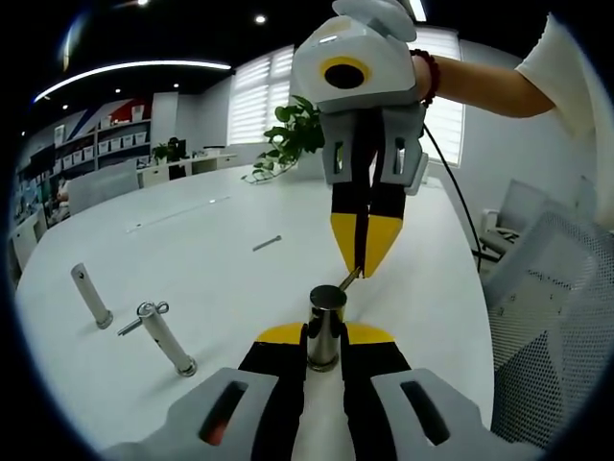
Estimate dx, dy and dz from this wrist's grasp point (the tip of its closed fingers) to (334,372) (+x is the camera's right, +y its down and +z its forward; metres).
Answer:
(0.006, 0.037, 0.002)

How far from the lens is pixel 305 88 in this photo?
0.107 metres

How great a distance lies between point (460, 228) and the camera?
40.9cm

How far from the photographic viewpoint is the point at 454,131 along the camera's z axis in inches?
64.47

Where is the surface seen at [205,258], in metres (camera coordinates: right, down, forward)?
(-0.149, 0.032, 0.231)

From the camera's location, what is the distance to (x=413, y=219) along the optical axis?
432 mm

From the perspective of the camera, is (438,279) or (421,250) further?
(421,250)

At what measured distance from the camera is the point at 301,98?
2.240 ft

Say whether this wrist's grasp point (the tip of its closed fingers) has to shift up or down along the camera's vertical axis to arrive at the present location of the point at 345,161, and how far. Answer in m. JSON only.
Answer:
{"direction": "up", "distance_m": 0.110}

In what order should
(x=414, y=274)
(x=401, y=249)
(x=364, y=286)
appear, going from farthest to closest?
1. (x=401, y=249)
2. (x=414, y=274)
3. (x=364, y=286)

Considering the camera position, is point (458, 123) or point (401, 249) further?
point (458, 123)

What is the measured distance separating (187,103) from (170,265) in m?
5.718

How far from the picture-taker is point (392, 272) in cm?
23.6

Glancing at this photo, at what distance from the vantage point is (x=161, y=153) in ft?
7.209

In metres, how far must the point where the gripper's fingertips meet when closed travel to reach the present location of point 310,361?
0.031

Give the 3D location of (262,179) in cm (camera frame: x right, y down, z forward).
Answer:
(-21.9, -20.7, 72.2)

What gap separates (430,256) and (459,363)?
18.6cm

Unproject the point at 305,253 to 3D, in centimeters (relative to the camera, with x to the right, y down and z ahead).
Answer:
(-2.0, 2.5, 26.7)

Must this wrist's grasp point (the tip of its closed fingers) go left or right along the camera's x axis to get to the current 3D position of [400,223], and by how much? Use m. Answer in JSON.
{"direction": "right", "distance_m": 0.047}

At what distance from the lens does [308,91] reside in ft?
0.362

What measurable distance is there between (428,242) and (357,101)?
0.934 ft

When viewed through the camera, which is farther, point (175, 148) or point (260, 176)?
point (175, 148)

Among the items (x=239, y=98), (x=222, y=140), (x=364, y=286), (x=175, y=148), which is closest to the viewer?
(x=364, y=286)

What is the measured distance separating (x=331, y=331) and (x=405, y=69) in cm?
15.9

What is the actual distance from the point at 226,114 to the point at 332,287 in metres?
4.566

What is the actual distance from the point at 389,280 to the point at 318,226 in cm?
17.1

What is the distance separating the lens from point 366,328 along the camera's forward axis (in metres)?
0.096
